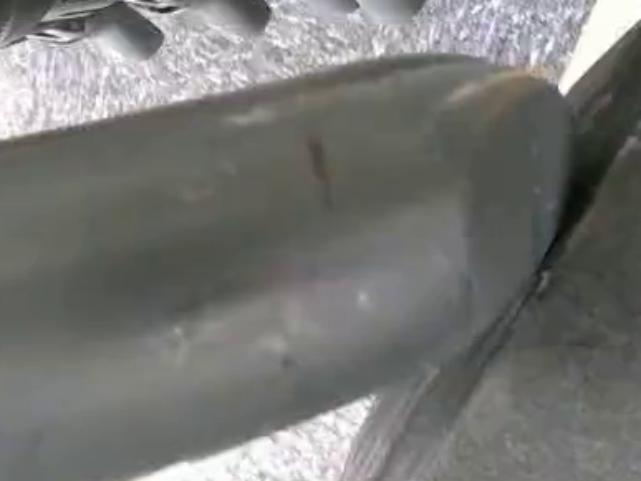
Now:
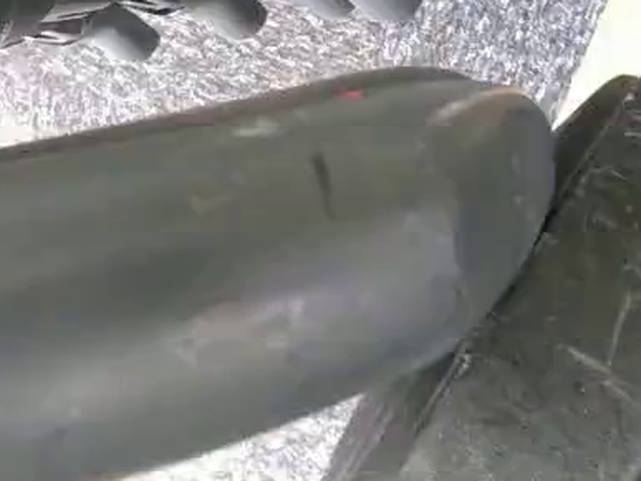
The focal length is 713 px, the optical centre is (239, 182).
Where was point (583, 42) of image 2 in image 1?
out of view
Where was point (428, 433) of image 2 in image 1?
[501, 359]
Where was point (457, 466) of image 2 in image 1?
[537, 391]
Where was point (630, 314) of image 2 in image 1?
out of view
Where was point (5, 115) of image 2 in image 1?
[3, 78]
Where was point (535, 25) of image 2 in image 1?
out of view
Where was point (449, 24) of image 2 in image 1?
out of view
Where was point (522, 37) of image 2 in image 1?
out of view
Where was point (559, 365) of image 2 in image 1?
out of view
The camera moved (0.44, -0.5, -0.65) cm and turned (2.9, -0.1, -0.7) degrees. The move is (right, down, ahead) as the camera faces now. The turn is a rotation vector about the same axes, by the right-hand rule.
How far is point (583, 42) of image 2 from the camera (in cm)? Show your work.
Match in image 1: out of view, so can't triangulate
Estimated depth: about 55.5 cm
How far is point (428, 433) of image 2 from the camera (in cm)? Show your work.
Match in image 1: (501, 359)
Lens distortion: small
Corrected for the turn = (501, 359) rotated by (-2.9, 0.1, 0.7) degrees = (504, 401)
Disparity in x = 504 - 428 = 76 px
Pixels from centre = 504 - 239 = 265 px
Depth = (focal length * move right - pixels from centre * move ahead) / disparity = (713 * 0.44 - 265 * (-0.65)) / 76 = (313.72 - (-172.25)) / 76 = 485.97 / 76 = 6.4 cm
